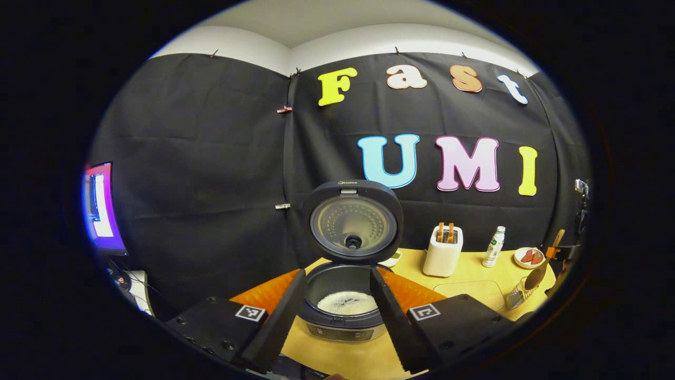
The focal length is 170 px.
**Tell me the distance from the viewpoint to pixel column 373, row 148. Answer in cm. Roughly is fine. Leave out the unit.**
86

**Depth check: which is nearer the camera, pixel column 353, row 267 or pixel column 460, row 236?**
pixel column 353, row 267

**How far do you reckon pixel column 264, row 210 is from pixel column 460, row 236, in cm? Roughly is fine. Leave out the unit.**
101

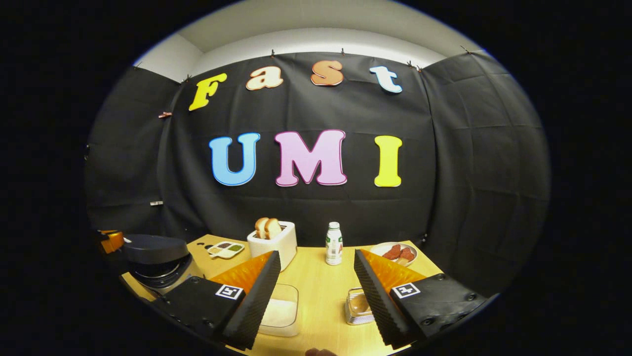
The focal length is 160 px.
**Tell me the distance from the viewpoint to pixel column 259, row 150. Answer in cm. Roughly is fine. Leave out the unit.**
79

**Depth check: which is nearer the camera, pixel column 223, row 187 or pixel column 276, row 237?**
pixel column 276, row 237

**How far do you reckon pixel column 207, row 183 is from pixel column 223, row 187, in cm? Roughly is fine. Leave out the unit.**
12

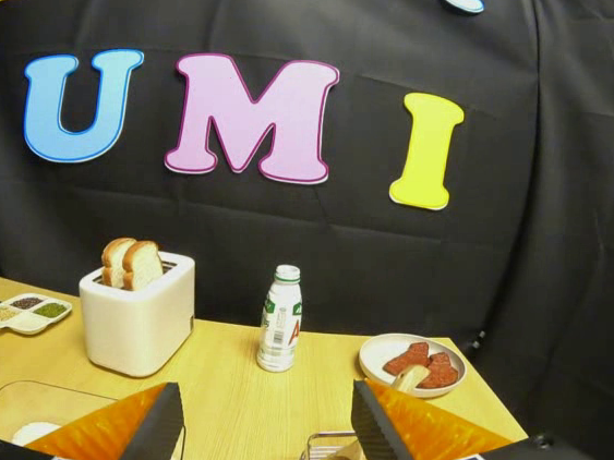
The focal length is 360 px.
**Tell me the distance from the viewpoint to pixel column 269, row 249. Answer in cm. Roughly is fine. Leave out the unit.**
78

**How far do you reckon pixel column 127, row 142 is from pixel column 52, row 261, in cm? Roughly is fine. Leave out the unit.**
38

